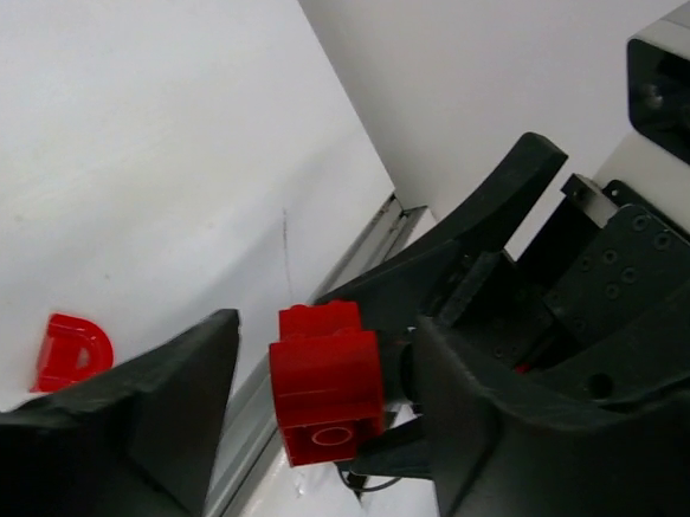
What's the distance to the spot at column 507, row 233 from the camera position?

Depth: 20.0 centimetres.

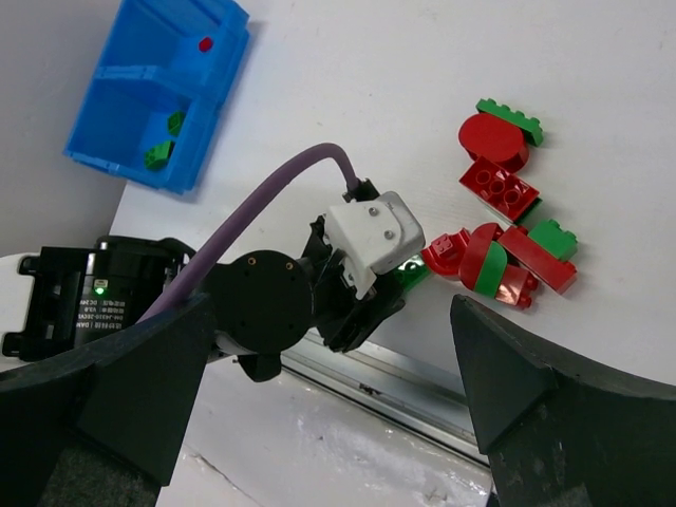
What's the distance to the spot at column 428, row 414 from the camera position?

Depth: 39.5 centimetres.

